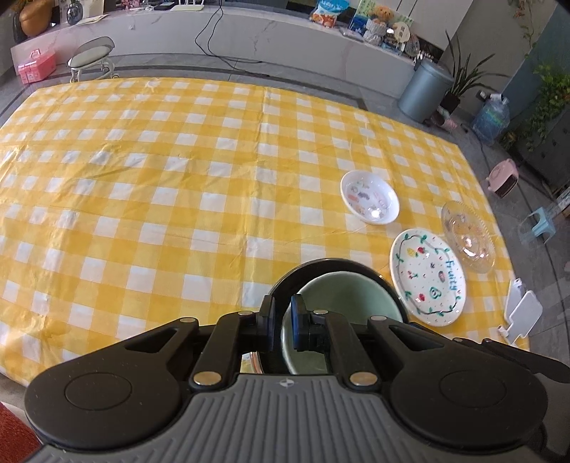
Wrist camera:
Work out how far the green bowl @ (342, 292) is from the camera's viewpoint. ~178 mm.
Give the depth of the black bowl @ (328, 265) relative to the camera. ~182 mm.
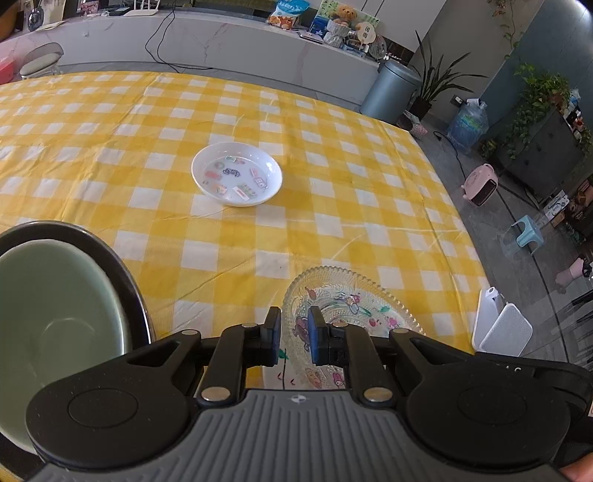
Work out how far the white dish @ (237, 174) is from the camera's viewpoint. ~273 mm.
Give the depth of the yellow checked counter @ (259, 111) relative to the camera. ~368 mm.
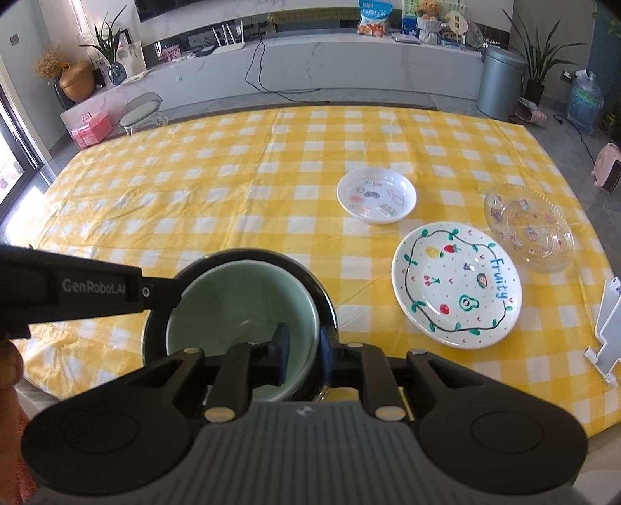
Work out how far point (315, 83) is from the camera's viewpoint. ~1377 mm.
Give the depth of the small white sticker dish @ (377, 195) relative to the camera. ~332 mm.
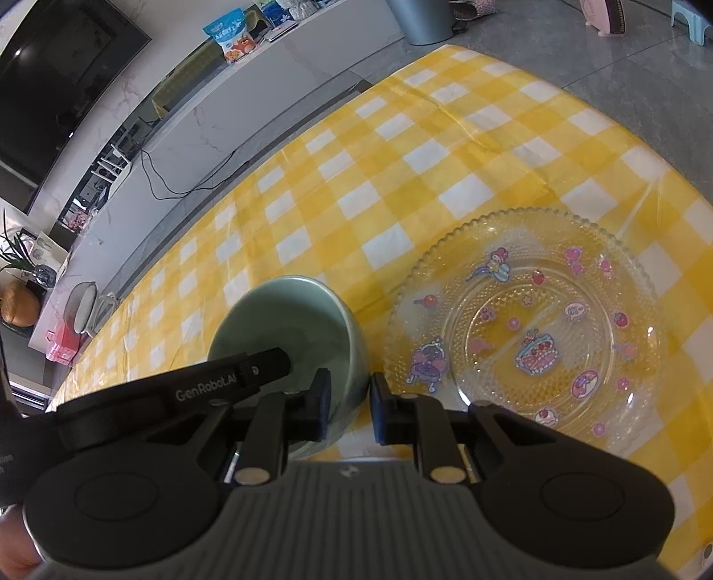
Work out how far the green bowl @ (290, 321) is from the camera's viewpoint. ~165 mm.
Give the depth of point (216, 163) relative to the camera. ~1304 mm.
